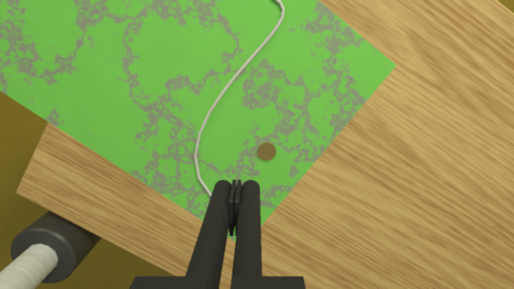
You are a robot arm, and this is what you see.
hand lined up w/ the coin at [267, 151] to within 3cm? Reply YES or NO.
NO.
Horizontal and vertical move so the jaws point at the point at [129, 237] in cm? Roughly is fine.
Move 17cm left and 18cm down.
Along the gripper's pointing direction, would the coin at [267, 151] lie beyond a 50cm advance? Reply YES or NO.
NO.
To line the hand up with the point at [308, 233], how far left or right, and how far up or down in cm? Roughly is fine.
Adjust 8cm right and 17cm down.
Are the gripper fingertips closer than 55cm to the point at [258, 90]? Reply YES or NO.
YES.
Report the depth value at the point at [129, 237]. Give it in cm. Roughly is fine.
I'd estimate 45cm.
